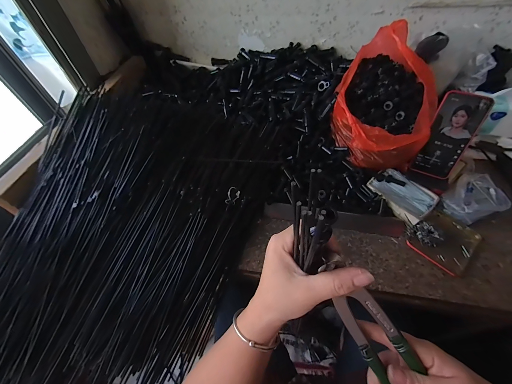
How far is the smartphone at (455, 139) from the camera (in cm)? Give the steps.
Edge pixels: (472, 93), (431, 176)
Physical size across the line of sight ≈ 18.6 cm
Apparent size = √((472 - 431)² + (176 - 93)²) = 93 px
Focal length ≈ 230 px
Depth = focal length · physical size / apparent size = 230 · 18.6 / 93 = 46.0 cm
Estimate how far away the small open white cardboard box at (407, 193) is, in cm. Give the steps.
Edge pixels: (372, 177), (428, 213)
Physical size across the line of sight ≈ 14.7 cm
Apparent size = √((428 - 372)² + (213 - 177)²) = 67 px
Depth = focal length · physical size / apparent size = 230 · 14.7 / 67 = 50.5 cm
